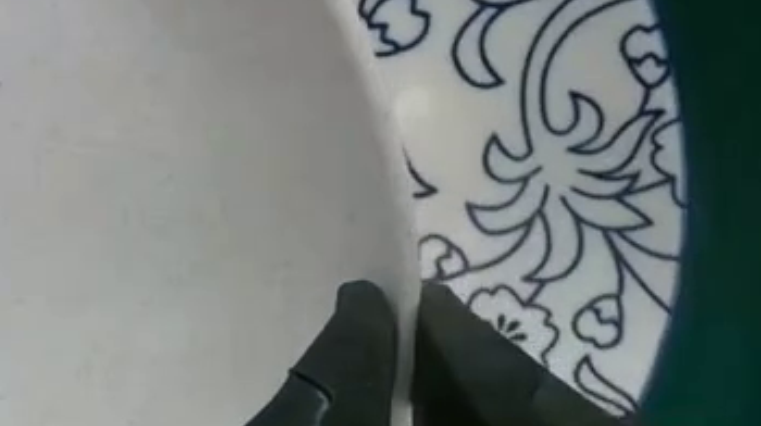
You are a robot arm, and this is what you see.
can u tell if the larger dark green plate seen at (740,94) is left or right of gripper Right.
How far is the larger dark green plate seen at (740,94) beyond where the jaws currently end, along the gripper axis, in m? 0.044m.
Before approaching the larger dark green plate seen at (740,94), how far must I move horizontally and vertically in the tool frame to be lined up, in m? Right: 0.067m, up: 0.025m.
